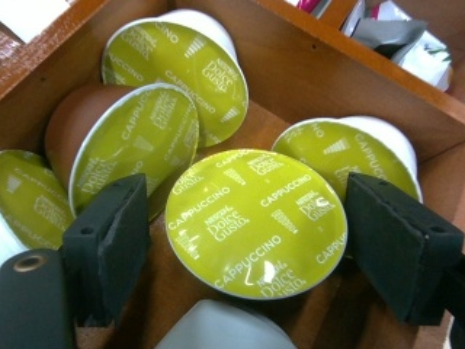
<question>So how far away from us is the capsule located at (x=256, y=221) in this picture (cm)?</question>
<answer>8.3 cm</answer>
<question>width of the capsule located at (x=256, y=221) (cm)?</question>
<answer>4.7 cm</answer>
